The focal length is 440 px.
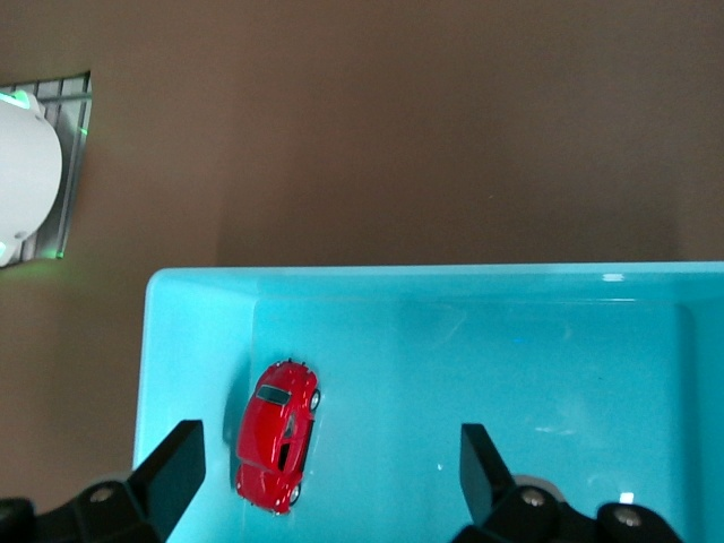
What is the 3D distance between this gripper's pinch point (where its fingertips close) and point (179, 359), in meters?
0.151

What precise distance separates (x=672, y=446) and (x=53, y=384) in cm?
54.5

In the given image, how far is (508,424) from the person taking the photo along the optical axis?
29.2 centimetres

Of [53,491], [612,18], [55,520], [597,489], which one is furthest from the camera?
[53,491]

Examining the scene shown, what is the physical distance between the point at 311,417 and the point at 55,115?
416 millimetres

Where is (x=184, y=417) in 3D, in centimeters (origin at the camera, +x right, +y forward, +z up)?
(-11.4, 27.5, -9.2)

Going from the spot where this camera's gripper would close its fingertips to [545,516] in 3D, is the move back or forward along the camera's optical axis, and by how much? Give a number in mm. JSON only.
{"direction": "back", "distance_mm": 66}

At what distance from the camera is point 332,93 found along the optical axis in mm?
364

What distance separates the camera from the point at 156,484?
116 mm

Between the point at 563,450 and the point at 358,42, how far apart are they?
0.341 meters

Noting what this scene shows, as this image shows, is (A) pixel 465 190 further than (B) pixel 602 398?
Yes

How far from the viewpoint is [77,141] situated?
0.456 meters

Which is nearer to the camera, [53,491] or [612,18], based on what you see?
[612,18]

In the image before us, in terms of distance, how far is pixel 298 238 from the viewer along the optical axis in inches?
14.38

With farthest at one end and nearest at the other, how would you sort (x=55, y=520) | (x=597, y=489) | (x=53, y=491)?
(x=53, y=491), (x=597, y=489), (x=55, y=520)

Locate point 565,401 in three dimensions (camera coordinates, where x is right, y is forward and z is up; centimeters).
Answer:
(12.9, 28.0, -8.2)

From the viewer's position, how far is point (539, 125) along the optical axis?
306mm

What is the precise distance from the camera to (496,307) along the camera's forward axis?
0.299 meters

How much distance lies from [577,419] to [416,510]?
0.128 metres

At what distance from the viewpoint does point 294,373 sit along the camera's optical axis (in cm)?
32.3

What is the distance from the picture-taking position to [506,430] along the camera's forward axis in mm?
292

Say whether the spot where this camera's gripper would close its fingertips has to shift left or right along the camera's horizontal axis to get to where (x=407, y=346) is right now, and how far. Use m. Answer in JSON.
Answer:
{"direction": "right", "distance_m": 0.042}

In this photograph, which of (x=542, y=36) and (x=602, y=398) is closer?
(x=602, y=398)

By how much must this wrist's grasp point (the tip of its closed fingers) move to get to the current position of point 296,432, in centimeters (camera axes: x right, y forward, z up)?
(-3.8, 14.9, -5.5)

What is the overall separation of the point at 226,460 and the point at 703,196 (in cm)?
36.8

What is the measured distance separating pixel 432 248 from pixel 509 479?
0.737 feet

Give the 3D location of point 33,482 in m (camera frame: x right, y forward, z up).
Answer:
(-0.343, 0.449, -0.217)
